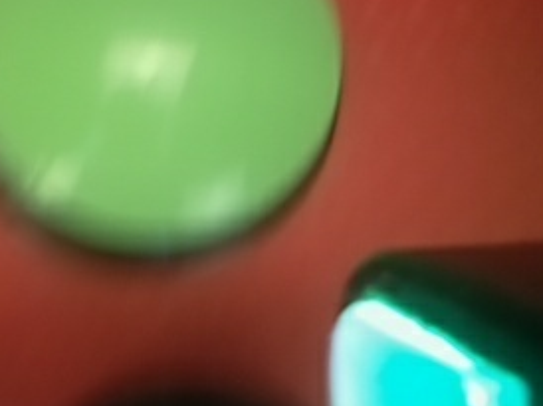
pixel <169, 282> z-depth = 14.2 centimetres
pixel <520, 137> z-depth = 16.3 centimetres
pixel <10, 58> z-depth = 10.3 centimetres
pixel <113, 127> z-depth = 10.7 centimetres
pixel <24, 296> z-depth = 13.4 centimetres
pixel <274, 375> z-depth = 14.9 centimetres
